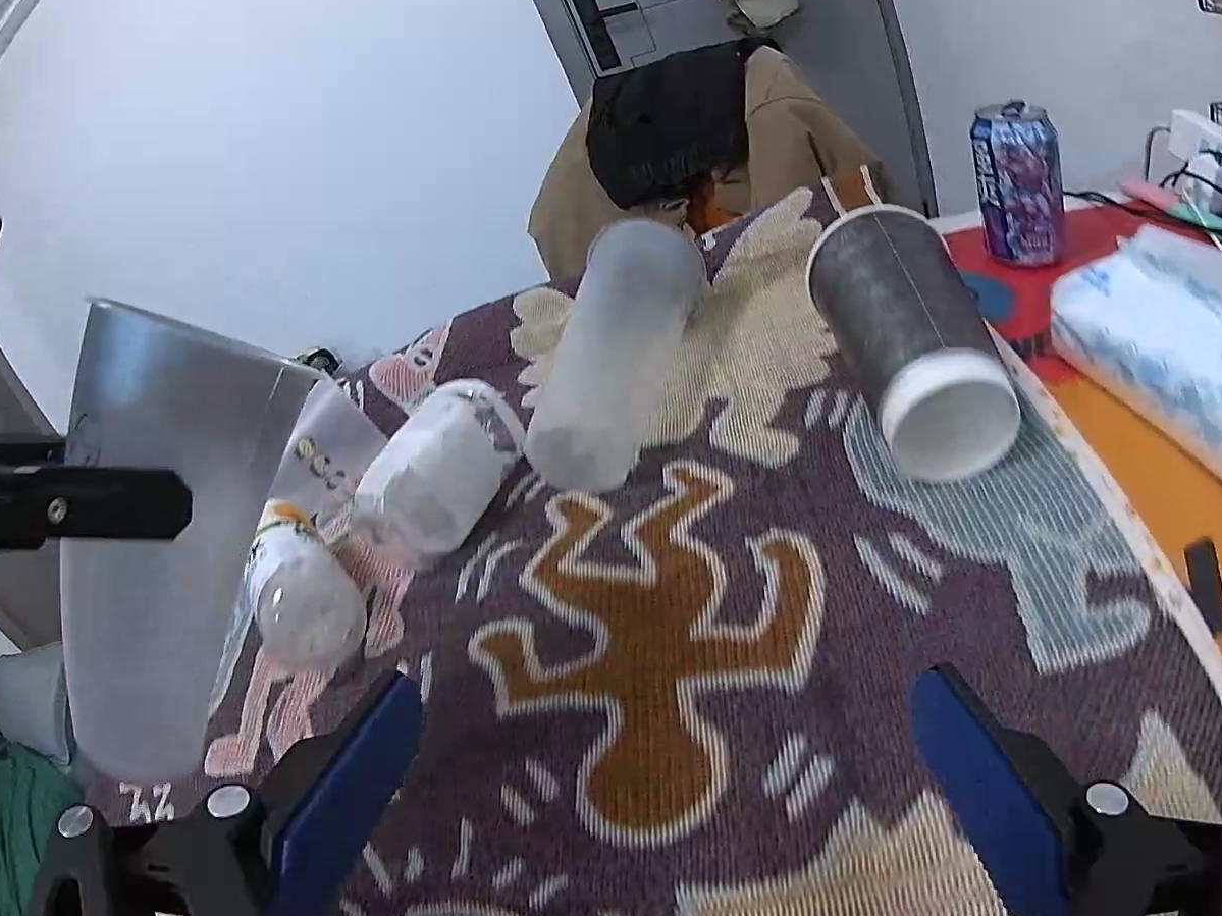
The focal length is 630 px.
[request] At which pixel can you see the patterned rug, and how far away, in inches?
[reply] (666, 711), 9 in
[request] Do you see a dark paper cup anywhere?
[reply] Yes
[request] is there a tall frosted tumbler here
[reply] Yes
